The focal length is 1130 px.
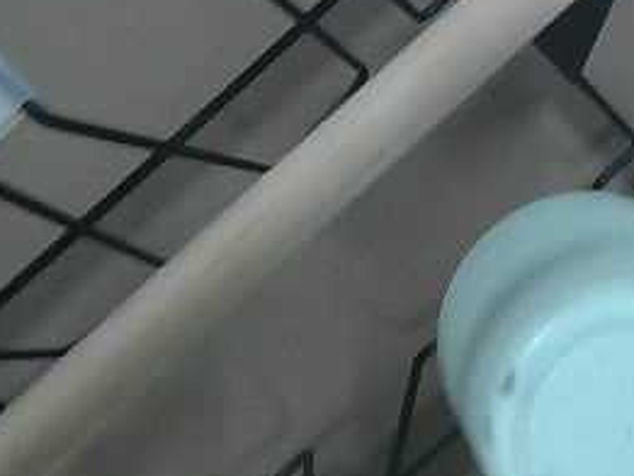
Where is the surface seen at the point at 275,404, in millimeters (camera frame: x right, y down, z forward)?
(-13, 54, 381)

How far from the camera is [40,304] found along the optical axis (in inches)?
15.53

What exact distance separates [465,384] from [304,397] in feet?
0.490

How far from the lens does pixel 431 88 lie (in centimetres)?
19.3

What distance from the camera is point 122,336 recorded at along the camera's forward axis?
20.4cm

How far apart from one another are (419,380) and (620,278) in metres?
0.164

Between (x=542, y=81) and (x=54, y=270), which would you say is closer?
(x=542, y=81)

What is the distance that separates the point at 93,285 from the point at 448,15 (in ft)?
0.738

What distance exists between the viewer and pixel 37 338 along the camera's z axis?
0.395 meters

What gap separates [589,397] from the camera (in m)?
0.210

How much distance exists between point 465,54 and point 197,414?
22.1 centimetres

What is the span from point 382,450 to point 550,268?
0.158 m

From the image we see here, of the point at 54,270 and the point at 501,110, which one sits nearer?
the point at 501,110

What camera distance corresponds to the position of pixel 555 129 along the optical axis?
0.367 metres

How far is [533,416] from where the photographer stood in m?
0.212

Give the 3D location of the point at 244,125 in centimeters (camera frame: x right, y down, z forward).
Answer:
(-2.4, -3.8, 38.4)

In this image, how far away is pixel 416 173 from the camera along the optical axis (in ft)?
1.225

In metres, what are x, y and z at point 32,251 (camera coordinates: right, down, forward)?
(-0.093, 0.004, 0.395)

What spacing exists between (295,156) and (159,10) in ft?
0.672

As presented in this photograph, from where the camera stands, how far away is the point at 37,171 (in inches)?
15.54
